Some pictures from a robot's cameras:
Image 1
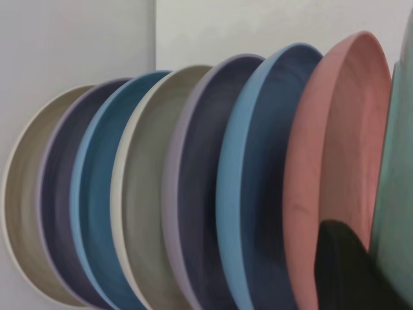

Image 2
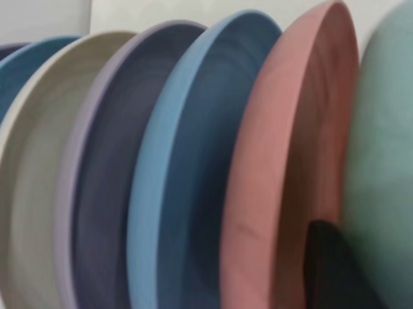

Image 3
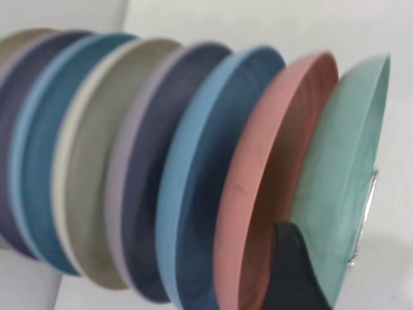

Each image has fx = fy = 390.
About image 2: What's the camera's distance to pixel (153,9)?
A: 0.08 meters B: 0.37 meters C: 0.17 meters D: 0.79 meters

B: 0.37 meters

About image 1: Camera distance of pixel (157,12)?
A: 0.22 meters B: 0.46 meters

B: 0.46 meters

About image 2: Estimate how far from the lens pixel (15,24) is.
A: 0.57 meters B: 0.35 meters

B: 0.35 meters

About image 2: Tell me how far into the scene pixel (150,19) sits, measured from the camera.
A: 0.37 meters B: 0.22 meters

A: 0.37 meters

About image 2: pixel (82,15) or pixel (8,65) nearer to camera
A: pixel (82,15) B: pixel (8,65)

B: pixel (8,65)

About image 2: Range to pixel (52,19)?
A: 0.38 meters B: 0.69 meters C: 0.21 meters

A: 0.38 meters

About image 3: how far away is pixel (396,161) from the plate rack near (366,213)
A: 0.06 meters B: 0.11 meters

A: 0.06 meters

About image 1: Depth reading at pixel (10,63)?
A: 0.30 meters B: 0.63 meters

A: 0.30 meters

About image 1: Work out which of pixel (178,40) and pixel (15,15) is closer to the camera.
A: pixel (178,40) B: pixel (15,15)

B: pixel (15,15)

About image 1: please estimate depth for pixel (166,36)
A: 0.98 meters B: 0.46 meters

B: 0.46 meters

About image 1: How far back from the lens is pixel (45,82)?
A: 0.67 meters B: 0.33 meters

B: 0.33 meters

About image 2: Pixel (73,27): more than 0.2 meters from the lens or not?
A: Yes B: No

A: Yes

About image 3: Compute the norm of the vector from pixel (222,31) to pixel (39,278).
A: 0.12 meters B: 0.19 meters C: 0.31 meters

C: 0.31 meters

